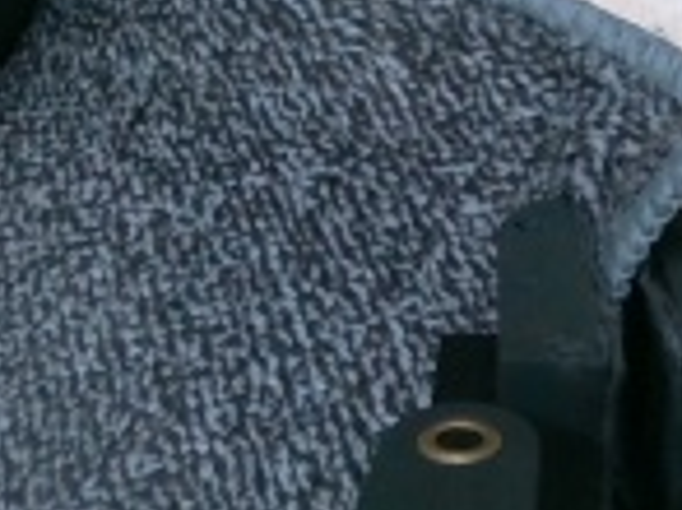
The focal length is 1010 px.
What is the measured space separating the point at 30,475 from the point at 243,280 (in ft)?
0.083

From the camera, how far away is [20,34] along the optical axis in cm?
11.9

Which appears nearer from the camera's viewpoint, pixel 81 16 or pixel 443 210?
pixel 443 210

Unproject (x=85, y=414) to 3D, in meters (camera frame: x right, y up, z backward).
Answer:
(-0.023, -0.015, -0.098)

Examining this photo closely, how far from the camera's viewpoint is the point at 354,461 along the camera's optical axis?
91mm

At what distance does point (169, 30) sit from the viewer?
11.5 cm

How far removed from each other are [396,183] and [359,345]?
0.016 m

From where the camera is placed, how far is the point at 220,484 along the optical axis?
9.3 centimetres

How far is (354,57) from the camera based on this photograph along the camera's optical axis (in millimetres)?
107

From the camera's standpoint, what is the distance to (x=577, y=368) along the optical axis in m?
0.072

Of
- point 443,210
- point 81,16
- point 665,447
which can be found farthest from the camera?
point 81,16

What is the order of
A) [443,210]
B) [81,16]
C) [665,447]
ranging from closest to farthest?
1. [665,447]
2. [443,210]
3. [81,16]

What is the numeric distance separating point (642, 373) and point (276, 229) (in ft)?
0.125

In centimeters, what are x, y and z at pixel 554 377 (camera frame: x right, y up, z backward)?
(1.6, -0.9, -7.3)

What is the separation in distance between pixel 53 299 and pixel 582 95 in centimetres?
5.5

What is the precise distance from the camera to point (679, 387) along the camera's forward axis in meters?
0.073

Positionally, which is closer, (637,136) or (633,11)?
(637,136)

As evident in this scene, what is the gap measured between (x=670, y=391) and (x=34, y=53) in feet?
0.266

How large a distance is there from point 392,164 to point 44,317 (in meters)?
0.036

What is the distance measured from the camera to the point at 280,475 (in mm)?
92

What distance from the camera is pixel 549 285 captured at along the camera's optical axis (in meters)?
0.083

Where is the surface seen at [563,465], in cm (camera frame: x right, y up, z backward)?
(1.7, -1.6, -7.4)

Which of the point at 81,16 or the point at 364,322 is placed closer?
the point at 364,322
